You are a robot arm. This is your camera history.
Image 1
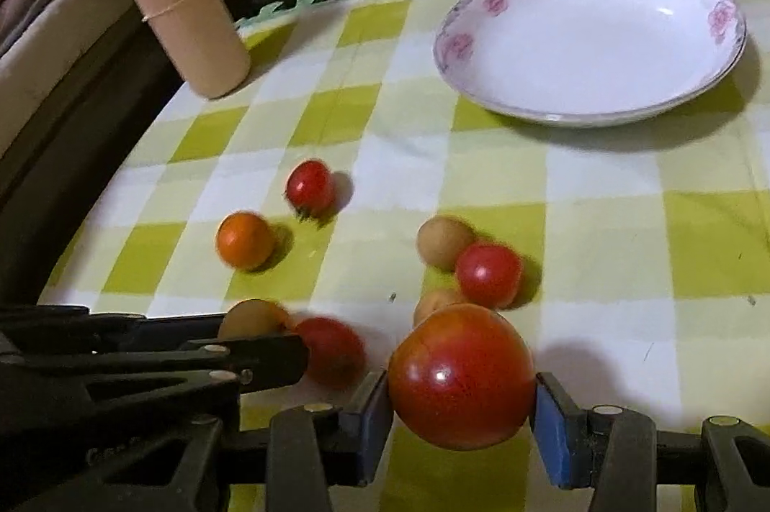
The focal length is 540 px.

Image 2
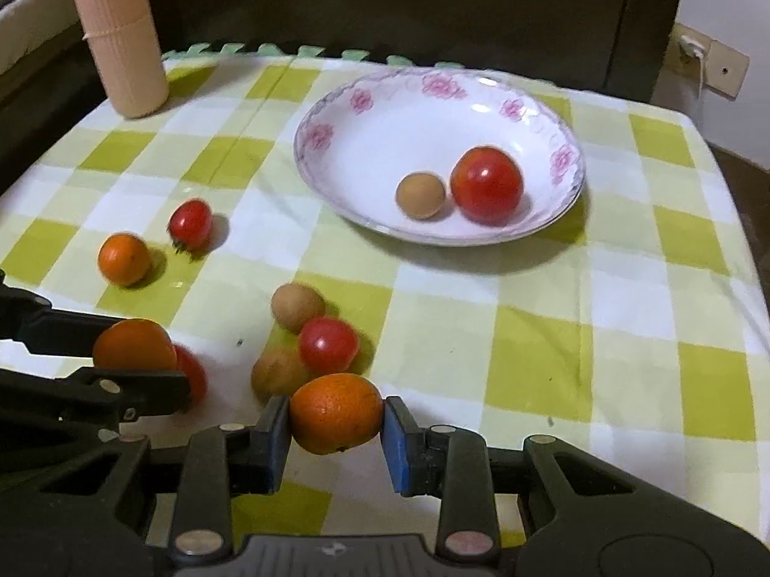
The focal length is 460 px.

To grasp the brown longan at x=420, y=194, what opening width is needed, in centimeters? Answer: I'd put it at 2.9 cm.
